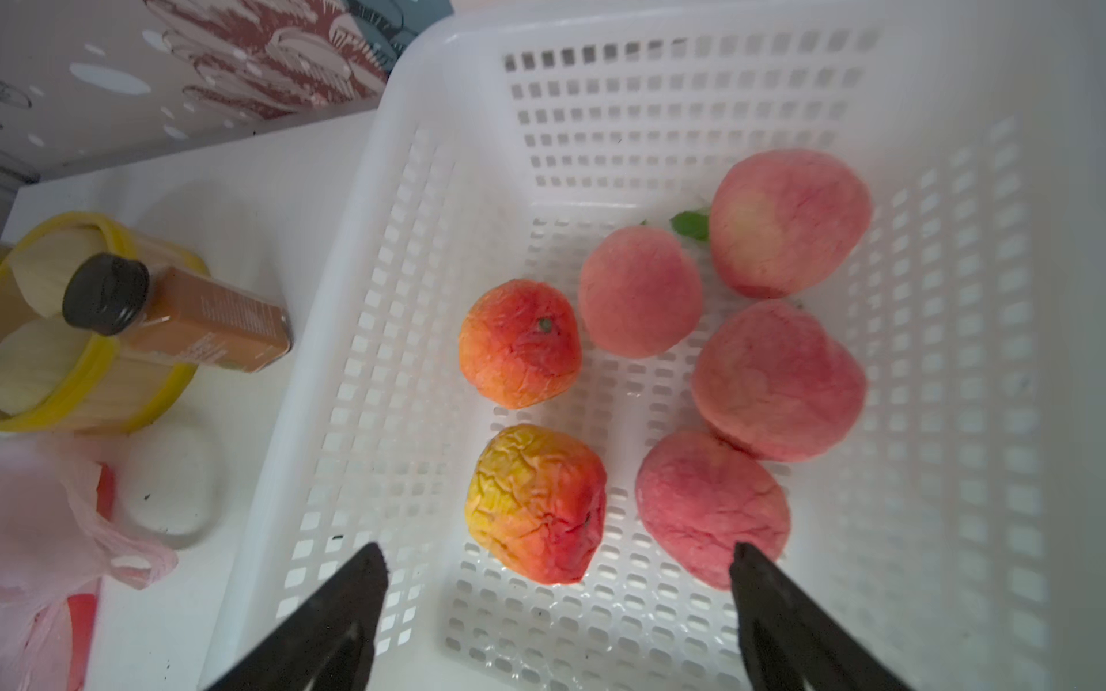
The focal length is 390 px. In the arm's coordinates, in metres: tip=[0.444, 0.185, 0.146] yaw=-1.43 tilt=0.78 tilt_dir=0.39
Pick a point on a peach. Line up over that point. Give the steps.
Peach: pixel (536, 505)
Going straight down, the gripper lands at: (608, 513)
Gap right in the image ≈ -0.025 m
Gap up in the image ≈ 0.007 m
Image right, in the arm's axes = (cos(yaw), sin(yaw)) = (cos(-1.43), sin(-1.43)) = (0.140, -0.990)
Image up, in the arm's axes = (-sin(yaw), cos(yaw)) = (0.990, 0.140)
Move = gap right · image right + gap up · image up = -0.025 · (0.140, -0.990) + 0.007 · (0.990, 0.140) = (0.003, 0.026) m
Target = tip + move = (0.444, 0.185) + (0.003, 0.026) = (0.447, 0.211) m
Distance to move = √(0.003² + 0.026²) = 0.026 m
Lined up before the move (within 0.02 m)? 0.026 ≥ 0.02, so no
